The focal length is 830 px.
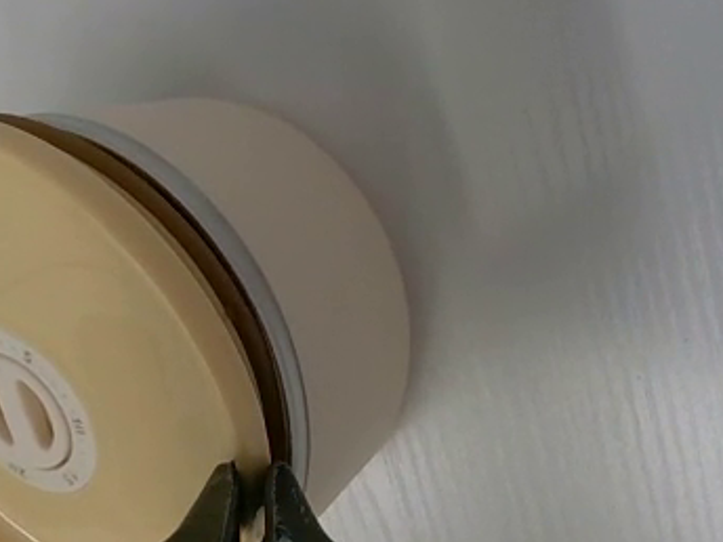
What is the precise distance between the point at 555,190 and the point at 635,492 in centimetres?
7.1

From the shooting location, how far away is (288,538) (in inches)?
4.01

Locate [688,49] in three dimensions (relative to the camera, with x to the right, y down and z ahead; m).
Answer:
(0.060, -0.040, 0.164)

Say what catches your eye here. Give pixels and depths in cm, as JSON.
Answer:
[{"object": "lunch box", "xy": [326, 274], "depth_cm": 17.6}]

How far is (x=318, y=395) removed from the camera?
0.164m

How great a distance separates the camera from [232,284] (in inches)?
5.70

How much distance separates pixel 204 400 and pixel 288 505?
3.1 centimetres

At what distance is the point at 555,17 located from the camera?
0.173 m

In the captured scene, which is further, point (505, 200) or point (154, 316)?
point (505, 200)

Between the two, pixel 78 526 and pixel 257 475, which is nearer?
pixel 257 475

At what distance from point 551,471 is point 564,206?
0.063m

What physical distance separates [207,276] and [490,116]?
0.247 feet

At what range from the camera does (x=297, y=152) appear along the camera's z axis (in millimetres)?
195

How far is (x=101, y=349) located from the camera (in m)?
0.149

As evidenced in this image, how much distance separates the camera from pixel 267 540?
0.101 m

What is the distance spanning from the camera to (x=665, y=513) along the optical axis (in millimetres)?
187

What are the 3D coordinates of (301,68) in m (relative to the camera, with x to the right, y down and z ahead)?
(-0.014, -0.047, 0.199)

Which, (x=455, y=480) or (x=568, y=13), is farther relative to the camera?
(x=455, y=480)
